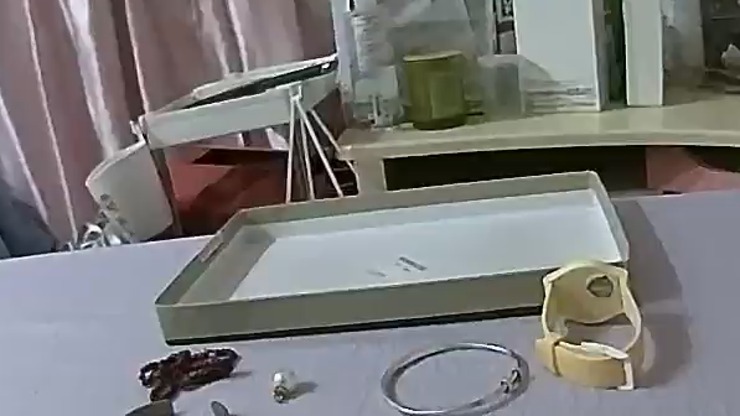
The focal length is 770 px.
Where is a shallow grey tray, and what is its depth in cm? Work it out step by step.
Location: (464, 248)
Endpoints: (170, 283), (623, 232)
Apparent span = √((623 - 170)² + (283 - 232)²) = 456 px
Actual span ≈ 32.0 cm
Distance = focal length · actual span / apparent span = 770 · 32.0 / 456 = 54.0 cm
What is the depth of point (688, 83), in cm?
107.1
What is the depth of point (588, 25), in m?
0.920
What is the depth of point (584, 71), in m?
0.948
